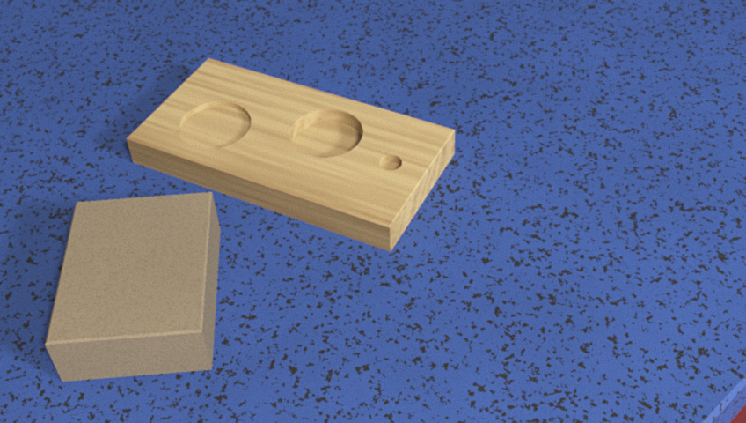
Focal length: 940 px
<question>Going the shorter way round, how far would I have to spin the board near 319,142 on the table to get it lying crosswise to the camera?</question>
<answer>27°</answer>
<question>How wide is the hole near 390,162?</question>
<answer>0.011 metres</answer>
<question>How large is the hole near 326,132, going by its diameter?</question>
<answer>0.035 metres</answer>
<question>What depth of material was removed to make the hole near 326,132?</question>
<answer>0.008 metres</answer>
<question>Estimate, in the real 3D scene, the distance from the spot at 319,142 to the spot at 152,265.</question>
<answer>0.112 metres</answer>
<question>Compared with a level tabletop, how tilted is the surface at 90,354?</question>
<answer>90°</answer>
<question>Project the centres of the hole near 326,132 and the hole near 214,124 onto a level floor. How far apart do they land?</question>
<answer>0.054 metres</answer>
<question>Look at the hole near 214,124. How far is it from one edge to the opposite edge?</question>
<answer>0.035 metres</answer>
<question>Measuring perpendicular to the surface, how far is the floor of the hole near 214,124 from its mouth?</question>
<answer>0.003 metres</answer>
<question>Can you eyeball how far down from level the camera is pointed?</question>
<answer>45°</answer>
